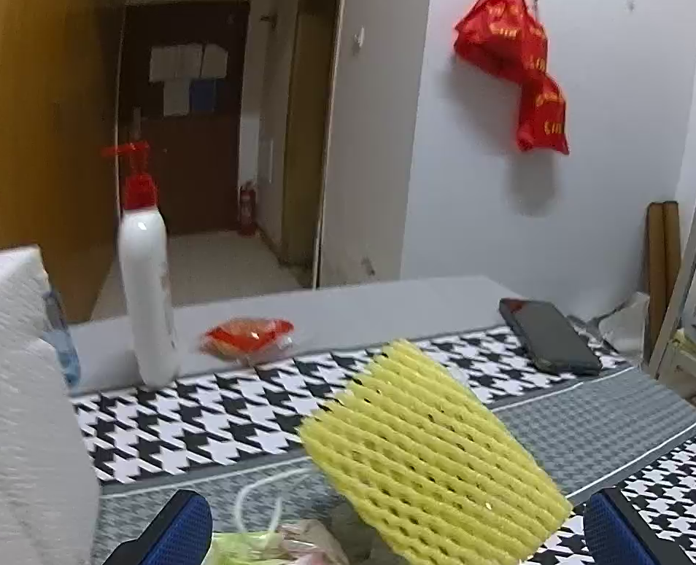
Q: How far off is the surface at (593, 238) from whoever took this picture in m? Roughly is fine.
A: 1.8 metres
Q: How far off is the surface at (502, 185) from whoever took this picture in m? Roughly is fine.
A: 1.5 metres
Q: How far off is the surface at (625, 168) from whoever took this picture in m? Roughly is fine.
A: 1.7 metres
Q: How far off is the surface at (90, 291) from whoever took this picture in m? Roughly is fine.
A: 2.3 metres
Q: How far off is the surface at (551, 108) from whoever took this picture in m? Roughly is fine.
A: 1.4 metres
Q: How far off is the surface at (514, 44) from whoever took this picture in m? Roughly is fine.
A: 1.2 metres
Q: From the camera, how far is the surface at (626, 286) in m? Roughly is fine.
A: 2.0 metres
